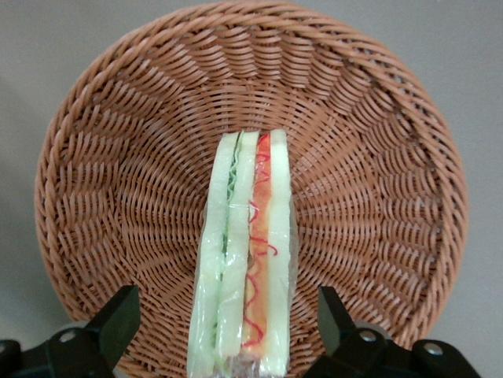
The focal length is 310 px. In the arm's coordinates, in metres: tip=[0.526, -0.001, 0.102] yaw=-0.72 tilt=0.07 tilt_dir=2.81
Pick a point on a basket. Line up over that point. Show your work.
Basket: pixel (210, 70)
Where the gripper would land: (231, 290)
Gap right in the picture ≈ -0.021 m
Gap up in the picture ≈ 0.128 m
Picture right, in the arm's axes = (cos(yaw), sin(yaw)) = (cos(-0.72), sin(-0.72)) = (0.752, -0.659)
Picture up, in the arm's axes = (-sin(yaw), cos(yaw)) = (0.659, 0.752)
Move = gap right * picture right + gap up * picture up = -0.021 * (0.752, -0.659) + 0.128 * (0.659, 0.752) = (0.069, 0.110) m
New position = tip + move = (0.526, -0.001) + (0.069, 0.110) = (0.595, 0.109) m
Distance to move = sqrt(0.069^2 + 0.110^2) = 0.130 m
Lined up to begin with (within 0.02 m)? 0.130 >= 0.02, so no
